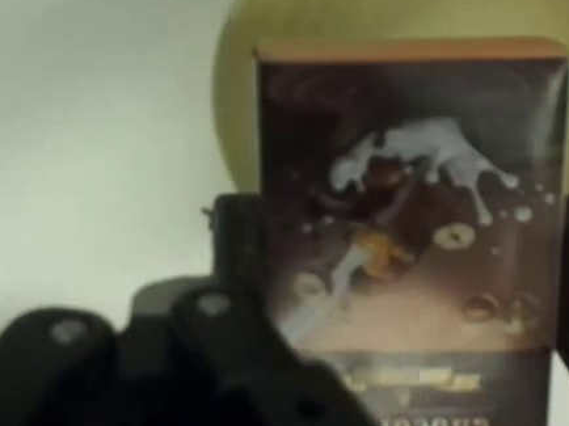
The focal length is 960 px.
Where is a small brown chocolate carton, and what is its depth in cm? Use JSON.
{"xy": [411, 133], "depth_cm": 14.4}
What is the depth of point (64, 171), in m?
0.22
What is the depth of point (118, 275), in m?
0.23
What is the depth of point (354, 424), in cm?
9.5
